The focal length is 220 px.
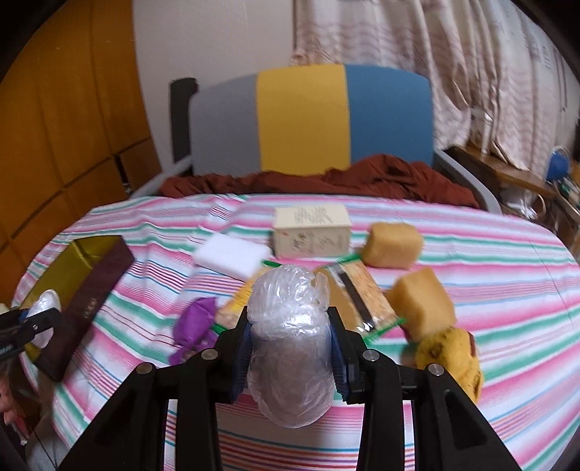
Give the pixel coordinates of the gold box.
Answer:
(73,261)

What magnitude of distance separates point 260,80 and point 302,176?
652 millimetres

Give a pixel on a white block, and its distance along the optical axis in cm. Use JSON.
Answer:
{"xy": [232, 255], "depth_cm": 27.5}

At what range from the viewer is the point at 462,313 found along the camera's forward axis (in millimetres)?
192

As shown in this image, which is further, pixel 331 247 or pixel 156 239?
pixel 156 239

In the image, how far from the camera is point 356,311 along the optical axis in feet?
0.655

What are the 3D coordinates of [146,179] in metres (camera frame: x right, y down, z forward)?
(-0.922, -0.478, 1.181)

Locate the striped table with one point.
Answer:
(508, 275)

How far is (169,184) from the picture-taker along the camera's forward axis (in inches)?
22.15

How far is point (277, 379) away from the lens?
0.084m

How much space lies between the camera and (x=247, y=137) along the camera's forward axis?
85.5 centimetres

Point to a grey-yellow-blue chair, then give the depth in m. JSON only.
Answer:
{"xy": [301, 116], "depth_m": 0.766}

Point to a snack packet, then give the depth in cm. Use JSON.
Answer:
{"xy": [363, 294], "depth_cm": 21.4}

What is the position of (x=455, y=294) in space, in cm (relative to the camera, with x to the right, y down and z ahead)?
(20.4, 5.0, 21.4)

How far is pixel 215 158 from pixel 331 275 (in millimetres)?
920

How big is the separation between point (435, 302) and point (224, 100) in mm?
1047

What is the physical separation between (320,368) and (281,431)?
0.104 meters

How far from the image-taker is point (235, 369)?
0.070m

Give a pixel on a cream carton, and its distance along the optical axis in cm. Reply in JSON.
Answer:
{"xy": [312, 230], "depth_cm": 26.2}

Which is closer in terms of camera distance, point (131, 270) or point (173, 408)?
point (173, 408)

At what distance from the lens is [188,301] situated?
24.3 centimetres

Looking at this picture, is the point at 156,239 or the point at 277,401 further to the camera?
the point at 156,239

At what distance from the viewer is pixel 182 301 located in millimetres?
248
